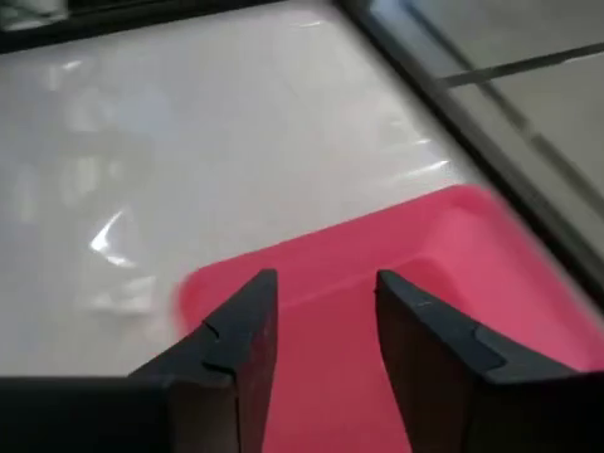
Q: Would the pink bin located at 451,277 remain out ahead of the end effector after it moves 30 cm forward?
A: No.
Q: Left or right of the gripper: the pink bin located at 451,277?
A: Right.
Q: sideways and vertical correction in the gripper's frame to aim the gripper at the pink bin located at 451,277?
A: Right: 9.3 cm, then down: 7.5 cm.
